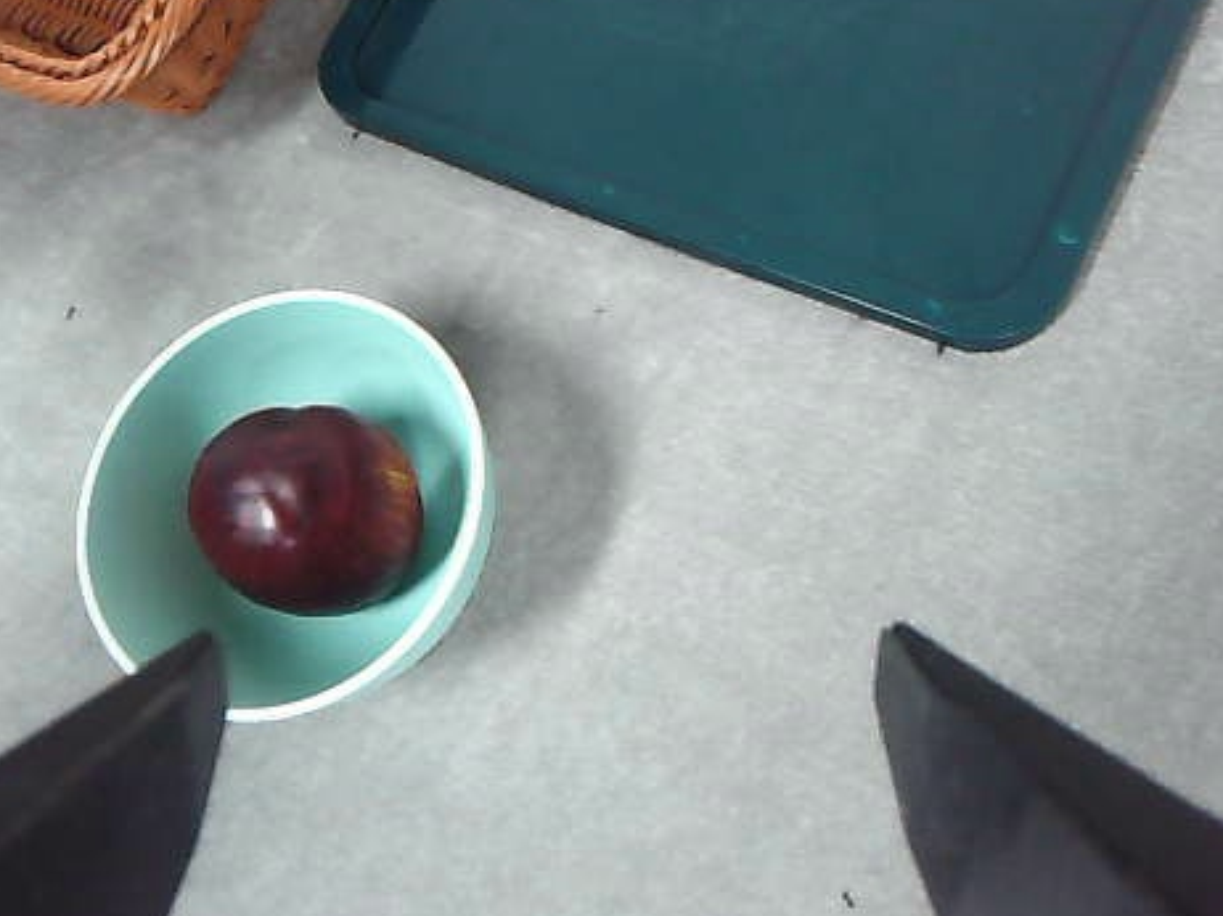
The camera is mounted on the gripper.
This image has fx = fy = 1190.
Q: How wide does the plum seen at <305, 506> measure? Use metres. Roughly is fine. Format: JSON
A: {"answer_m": 0.06}
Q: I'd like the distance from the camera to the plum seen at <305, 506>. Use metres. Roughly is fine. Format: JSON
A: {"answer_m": 0.32}
